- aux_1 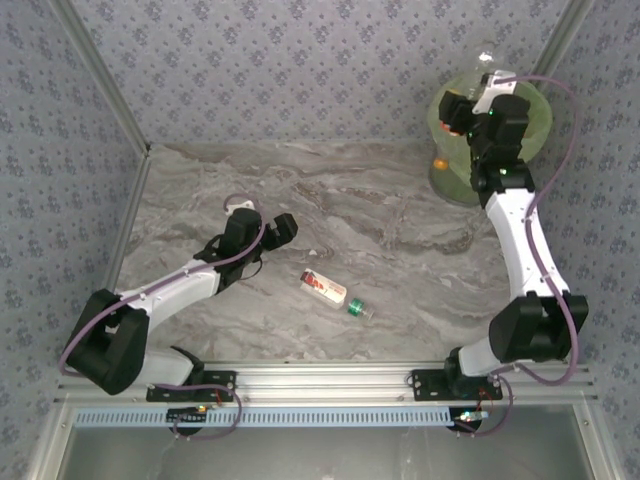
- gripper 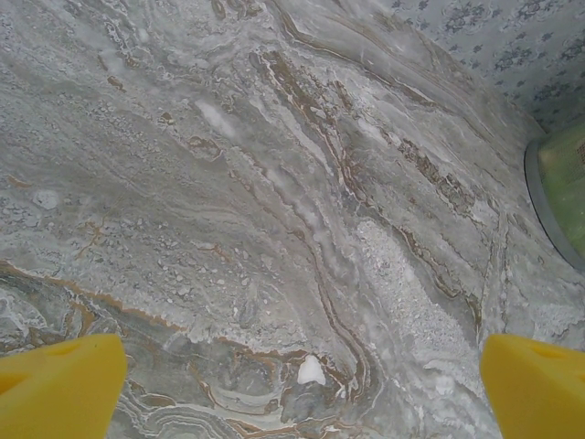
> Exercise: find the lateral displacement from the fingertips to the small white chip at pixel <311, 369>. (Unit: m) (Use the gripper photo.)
right: 0.007 metres
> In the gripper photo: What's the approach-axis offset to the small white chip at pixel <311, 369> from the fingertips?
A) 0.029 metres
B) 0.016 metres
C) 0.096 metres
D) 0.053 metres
C)
